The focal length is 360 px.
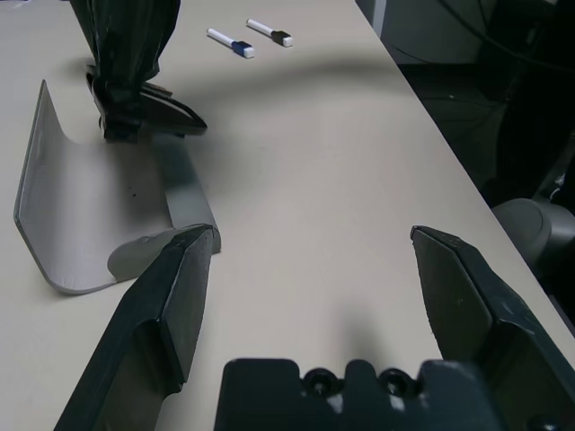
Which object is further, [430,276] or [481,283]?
[430,276]

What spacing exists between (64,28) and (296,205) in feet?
1.692

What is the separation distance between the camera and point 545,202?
38.1cm

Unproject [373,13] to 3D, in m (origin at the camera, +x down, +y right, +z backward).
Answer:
(-0.833, 0.354, -1.452)

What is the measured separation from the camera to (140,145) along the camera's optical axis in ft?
0.895

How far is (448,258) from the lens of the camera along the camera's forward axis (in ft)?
0.322

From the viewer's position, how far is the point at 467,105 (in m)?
1.966

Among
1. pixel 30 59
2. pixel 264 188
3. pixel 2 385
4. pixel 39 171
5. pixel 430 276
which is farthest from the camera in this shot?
pixel 30 59

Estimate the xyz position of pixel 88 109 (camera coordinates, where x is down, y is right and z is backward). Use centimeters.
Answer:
(-9.8, -18.5, -32.7)

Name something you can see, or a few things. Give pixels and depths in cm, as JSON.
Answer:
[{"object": "table", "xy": [323, 180], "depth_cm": 24.3}]

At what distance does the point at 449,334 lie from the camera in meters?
0.095

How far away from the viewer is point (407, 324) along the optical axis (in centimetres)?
16.3

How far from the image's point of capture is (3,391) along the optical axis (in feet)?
0.475

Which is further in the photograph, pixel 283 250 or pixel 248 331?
pixel 283 250

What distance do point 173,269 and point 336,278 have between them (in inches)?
4.26

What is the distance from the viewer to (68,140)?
27.3 centimetres

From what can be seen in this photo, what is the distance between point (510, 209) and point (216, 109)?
32.9 centimetres

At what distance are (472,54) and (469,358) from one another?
2576 millimetres
